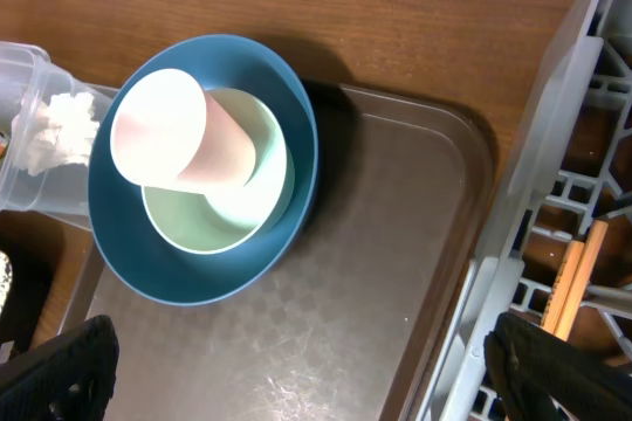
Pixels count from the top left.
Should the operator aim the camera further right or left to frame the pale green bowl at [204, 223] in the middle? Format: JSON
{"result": "left"}
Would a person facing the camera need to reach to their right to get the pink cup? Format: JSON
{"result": "yes"}
